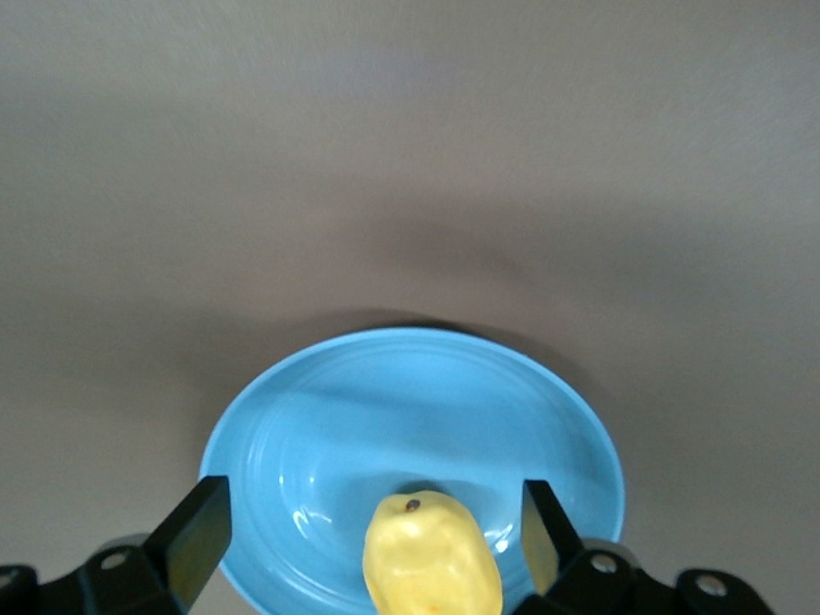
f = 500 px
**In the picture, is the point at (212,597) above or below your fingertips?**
below

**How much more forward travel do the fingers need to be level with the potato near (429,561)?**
0.040 m

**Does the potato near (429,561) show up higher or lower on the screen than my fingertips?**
lower

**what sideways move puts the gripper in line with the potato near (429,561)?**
right by 0.018 m

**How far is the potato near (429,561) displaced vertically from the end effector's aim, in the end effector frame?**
down by 0.052 m

